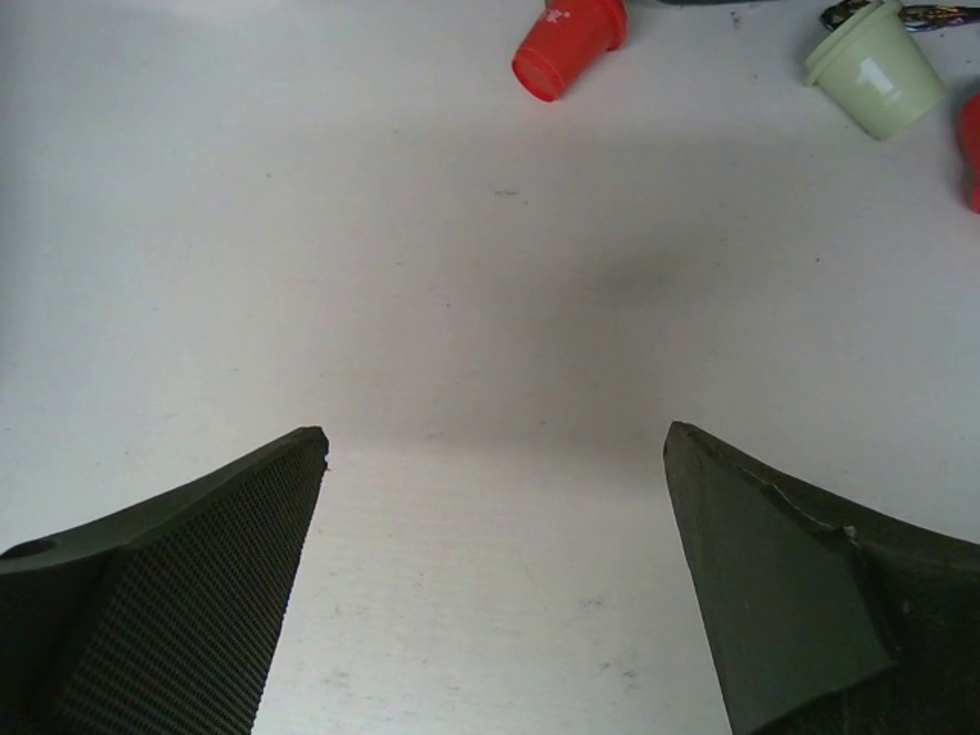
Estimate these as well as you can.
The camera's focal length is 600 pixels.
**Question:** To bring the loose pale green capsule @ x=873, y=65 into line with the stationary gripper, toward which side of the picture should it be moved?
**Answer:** Left

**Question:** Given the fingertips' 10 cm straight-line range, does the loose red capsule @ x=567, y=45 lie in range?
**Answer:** Nope

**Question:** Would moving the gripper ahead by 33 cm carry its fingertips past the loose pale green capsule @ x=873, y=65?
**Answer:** Yep

